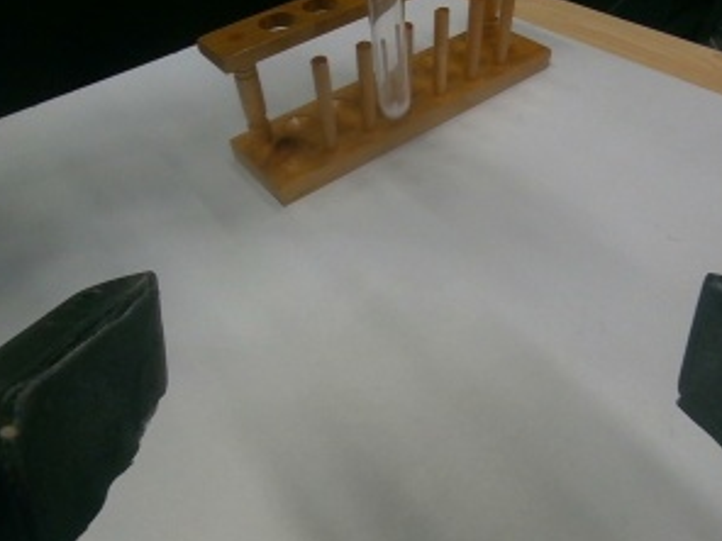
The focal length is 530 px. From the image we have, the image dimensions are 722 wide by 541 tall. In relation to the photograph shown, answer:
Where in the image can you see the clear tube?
(389, 45)

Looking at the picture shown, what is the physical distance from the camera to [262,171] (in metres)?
0.327

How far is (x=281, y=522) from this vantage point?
0.205 m

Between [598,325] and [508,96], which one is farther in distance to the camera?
[508,96]

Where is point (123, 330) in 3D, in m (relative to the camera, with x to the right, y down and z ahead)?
(-0.034, 0.009, 0.076)

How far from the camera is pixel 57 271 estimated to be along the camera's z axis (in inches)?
11.99

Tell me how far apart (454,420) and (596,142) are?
216 mm

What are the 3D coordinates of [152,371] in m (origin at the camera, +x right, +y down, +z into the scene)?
(-0.033, 0.016, 0.084)

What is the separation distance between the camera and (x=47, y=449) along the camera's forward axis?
2.42 inches

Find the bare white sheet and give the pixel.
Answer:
(401, 337)

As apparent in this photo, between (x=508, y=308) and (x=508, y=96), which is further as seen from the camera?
(x=508, y=96)

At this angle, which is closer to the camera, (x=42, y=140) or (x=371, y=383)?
(x=371, y=383)

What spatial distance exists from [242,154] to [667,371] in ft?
0.879

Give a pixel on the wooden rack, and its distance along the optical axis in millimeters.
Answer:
[342,152], 333 millimeters

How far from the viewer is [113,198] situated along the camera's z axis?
345 mm

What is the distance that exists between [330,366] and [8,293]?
7.51 inches

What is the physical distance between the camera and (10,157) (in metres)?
0.387

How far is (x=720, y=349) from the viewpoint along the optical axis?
3.08 inches

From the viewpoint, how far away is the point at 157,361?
0.281 feet

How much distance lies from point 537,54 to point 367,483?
33.0 centimetres
